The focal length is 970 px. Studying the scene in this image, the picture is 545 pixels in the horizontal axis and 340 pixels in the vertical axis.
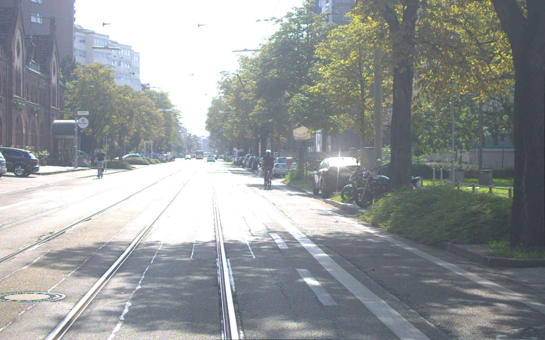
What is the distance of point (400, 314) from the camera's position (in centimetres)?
963

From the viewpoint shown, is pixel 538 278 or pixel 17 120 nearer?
pixel 538 278

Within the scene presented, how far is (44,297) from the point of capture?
10381 mm

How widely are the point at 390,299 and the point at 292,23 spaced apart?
1885 inches

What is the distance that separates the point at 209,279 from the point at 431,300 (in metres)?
2.94

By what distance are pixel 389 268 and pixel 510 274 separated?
182cm

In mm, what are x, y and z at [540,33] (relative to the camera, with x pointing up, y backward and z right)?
(2078, -15238, 4221)

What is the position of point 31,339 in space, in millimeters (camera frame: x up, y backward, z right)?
(-1423, -8057, -1980)

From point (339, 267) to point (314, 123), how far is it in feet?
98.4

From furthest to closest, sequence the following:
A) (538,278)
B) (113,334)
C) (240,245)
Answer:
1. (240,245)
2. (538,278)
3. (113,334)

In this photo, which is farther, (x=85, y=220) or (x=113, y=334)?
(x=85, y=220)

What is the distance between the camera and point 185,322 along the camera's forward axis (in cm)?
889

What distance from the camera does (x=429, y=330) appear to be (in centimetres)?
879

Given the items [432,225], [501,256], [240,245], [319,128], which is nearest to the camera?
[501,256]

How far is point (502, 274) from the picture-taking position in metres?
13.9

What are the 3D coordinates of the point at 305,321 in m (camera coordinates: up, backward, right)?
(-1.40, -8.86, 0.32)

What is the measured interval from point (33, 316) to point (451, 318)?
3.96m

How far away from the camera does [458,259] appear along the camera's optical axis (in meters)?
15.8

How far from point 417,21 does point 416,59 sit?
1940 millimetres

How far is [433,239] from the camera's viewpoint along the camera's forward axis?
1847cm

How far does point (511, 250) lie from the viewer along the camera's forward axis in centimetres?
1536

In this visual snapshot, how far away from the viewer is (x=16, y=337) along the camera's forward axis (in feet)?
26.4

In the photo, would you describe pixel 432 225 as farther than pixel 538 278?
Yes
